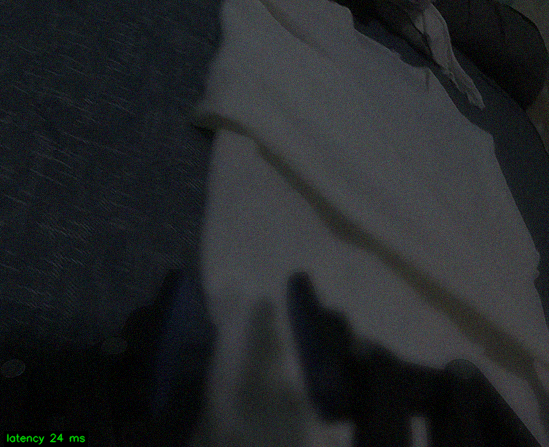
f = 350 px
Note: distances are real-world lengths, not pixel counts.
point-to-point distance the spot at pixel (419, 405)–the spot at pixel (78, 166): 5.9 inches
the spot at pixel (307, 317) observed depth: 4.0 inches
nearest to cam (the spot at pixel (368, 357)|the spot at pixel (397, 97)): The spot at pixel (368, 357)
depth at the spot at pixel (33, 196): 4.5 inches
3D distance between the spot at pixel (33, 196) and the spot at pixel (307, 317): 4.4 inches
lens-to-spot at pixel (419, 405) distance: 3.0 inches
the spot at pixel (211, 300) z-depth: 5.7 inches
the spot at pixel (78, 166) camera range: 5.1 inches
